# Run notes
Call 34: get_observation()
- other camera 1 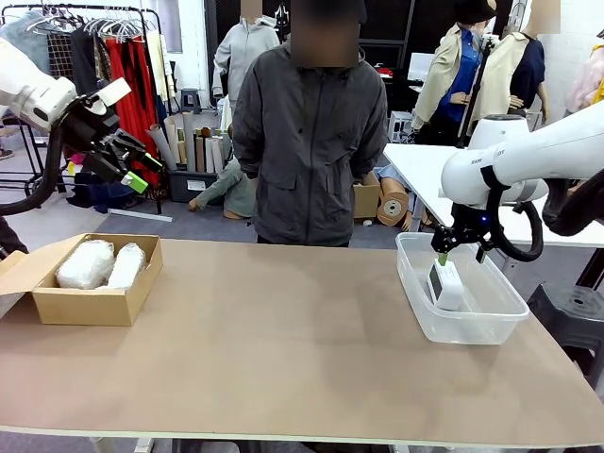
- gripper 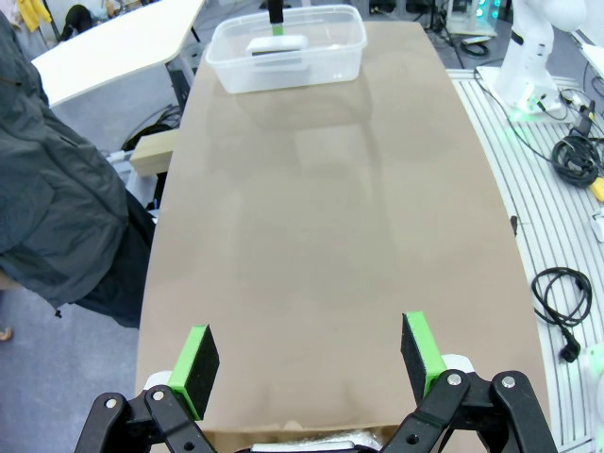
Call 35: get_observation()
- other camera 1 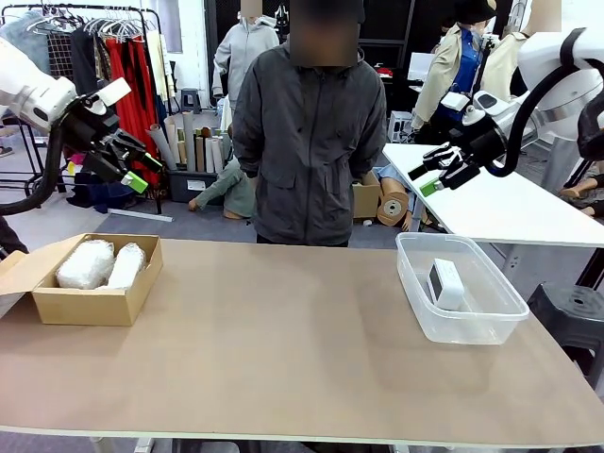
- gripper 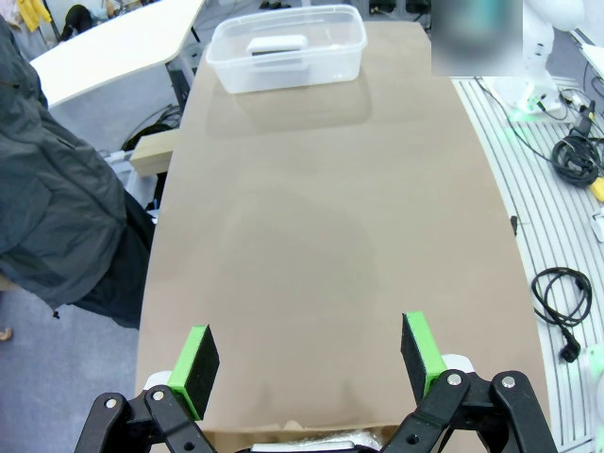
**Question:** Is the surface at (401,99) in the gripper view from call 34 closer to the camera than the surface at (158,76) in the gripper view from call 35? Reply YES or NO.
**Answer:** YES

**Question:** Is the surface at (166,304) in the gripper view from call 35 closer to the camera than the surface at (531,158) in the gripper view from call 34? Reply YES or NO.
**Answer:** YES

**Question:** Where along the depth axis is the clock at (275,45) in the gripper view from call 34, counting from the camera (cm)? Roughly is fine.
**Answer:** 60cm

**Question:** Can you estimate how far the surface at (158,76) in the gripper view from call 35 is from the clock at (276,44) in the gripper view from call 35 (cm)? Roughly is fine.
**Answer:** 233cm

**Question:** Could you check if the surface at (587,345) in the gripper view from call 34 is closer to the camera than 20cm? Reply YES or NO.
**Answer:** NO

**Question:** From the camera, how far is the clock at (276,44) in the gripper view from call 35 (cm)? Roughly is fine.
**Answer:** 60cm

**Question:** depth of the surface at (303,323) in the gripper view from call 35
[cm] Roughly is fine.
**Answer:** 46cm

